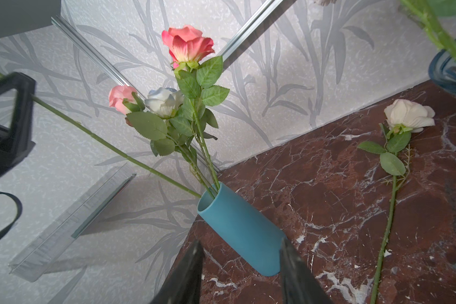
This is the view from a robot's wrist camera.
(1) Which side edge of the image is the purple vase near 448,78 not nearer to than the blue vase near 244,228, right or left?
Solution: Left.
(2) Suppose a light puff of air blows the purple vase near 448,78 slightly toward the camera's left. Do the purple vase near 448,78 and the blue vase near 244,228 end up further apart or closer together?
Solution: Closer together.
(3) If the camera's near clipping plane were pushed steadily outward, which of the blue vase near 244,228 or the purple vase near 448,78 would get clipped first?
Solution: The purple vase.
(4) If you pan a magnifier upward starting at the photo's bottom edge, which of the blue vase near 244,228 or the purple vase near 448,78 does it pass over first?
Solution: The blue vase.
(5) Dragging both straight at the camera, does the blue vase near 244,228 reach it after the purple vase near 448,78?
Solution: Yes.
